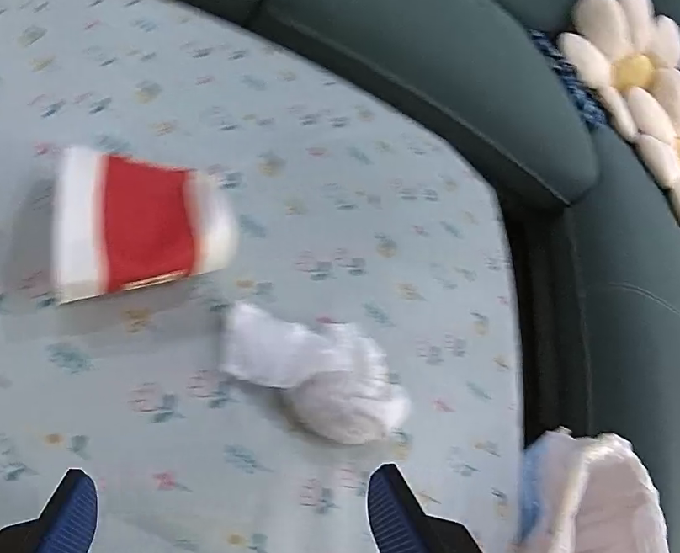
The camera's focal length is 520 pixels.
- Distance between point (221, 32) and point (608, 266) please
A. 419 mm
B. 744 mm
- B
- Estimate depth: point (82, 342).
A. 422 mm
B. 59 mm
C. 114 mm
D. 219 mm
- D
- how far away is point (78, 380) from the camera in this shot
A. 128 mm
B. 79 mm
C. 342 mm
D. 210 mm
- D
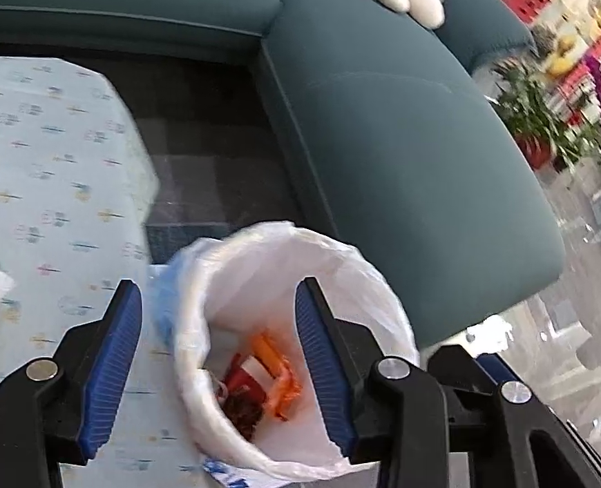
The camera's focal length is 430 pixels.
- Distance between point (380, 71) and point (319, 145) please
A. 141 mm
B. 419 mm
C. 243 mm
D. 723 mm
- C
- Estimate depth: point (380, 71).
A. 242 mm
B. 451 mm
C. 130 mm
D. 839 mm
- D
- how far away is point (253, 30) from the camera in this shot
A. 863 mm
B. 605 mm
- A
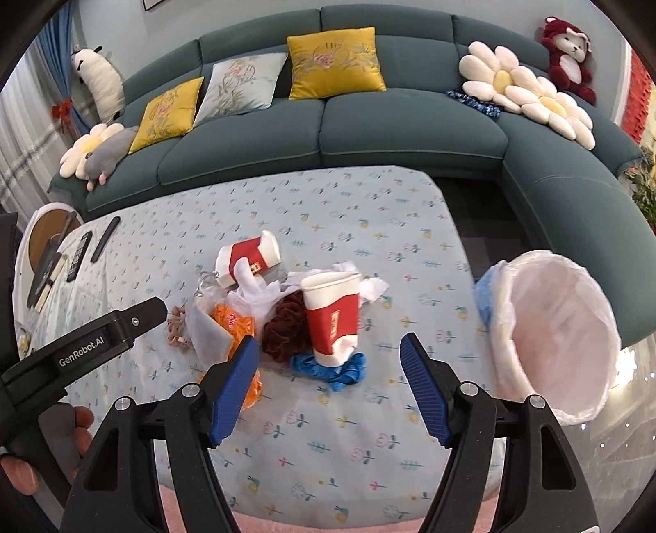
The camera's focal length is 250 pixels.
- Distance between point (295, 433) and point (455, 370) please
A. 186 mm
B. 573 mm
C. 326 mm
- A
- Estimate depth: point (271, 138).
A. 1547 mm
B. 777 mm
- B
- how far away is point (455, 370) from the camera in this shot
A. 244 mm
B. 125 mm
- A
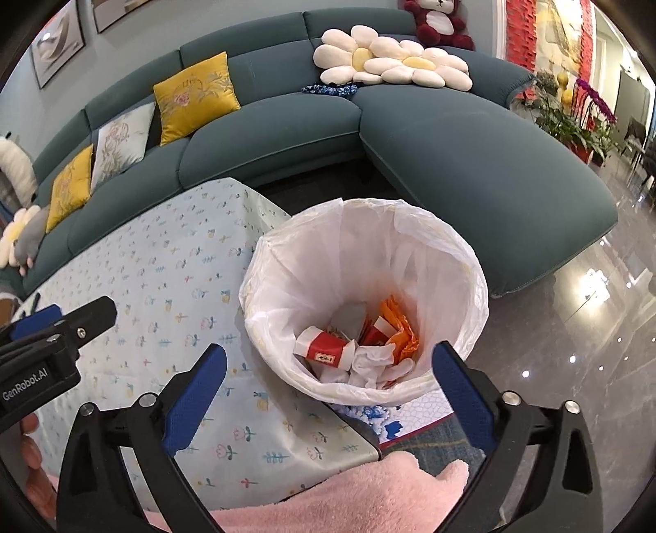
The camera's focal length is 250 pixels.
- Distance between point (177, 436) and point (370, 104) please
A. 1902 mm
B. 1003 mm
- B
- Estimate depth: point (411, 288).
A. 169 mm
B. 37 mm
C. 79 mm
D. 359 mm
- D
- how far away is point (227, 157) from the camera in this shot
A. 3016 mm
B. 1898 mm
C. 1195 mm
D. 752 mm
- D
